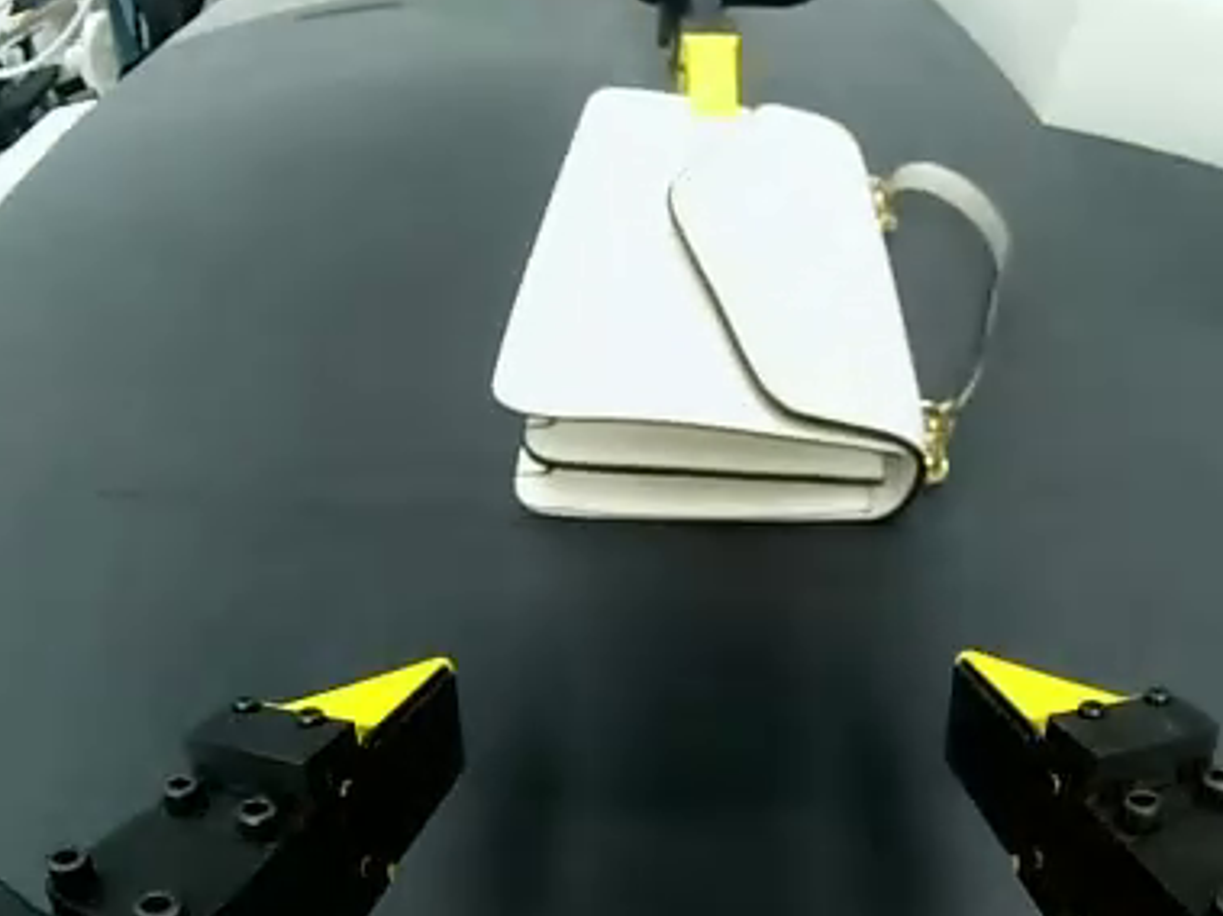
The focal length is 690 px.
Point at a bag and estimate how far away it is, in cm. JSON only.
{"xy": [711, 311], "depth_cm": 21.3}
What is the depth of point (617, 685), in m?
0.198
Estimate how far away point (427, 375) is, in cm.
26.8
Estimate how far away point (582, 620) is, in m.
0.210
